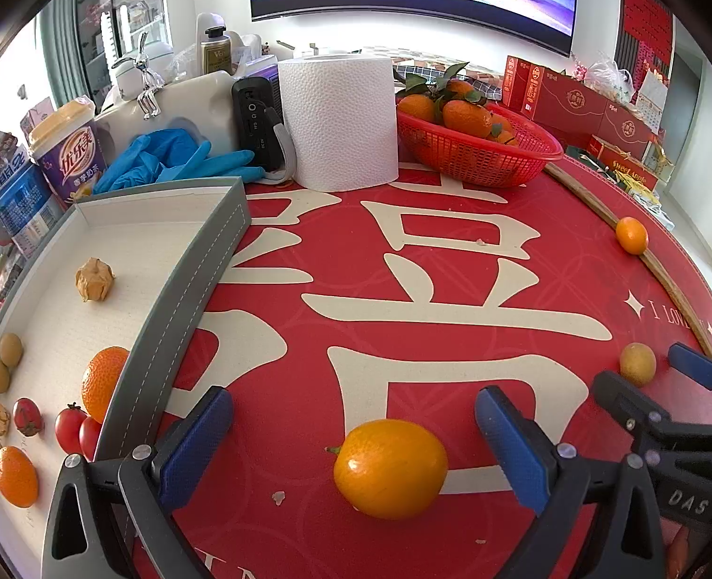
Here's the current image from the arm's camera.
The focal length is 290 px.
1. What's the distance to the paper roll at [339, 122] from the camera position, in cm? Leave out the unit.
16.5
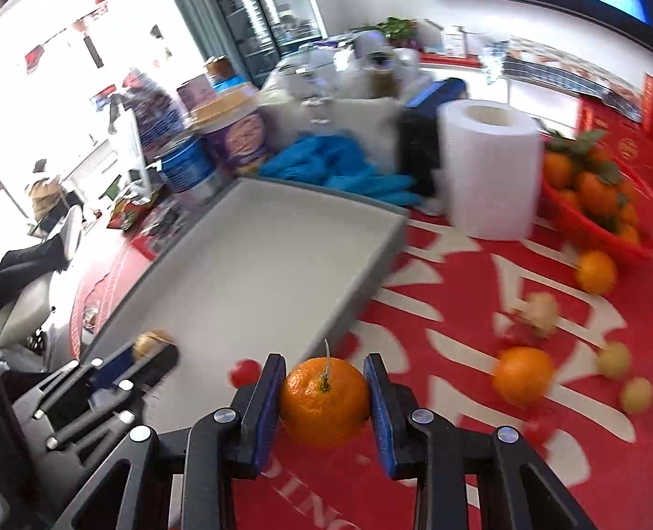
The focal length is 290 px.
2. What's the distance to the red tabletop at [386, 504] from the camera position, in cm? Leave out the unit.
11.6
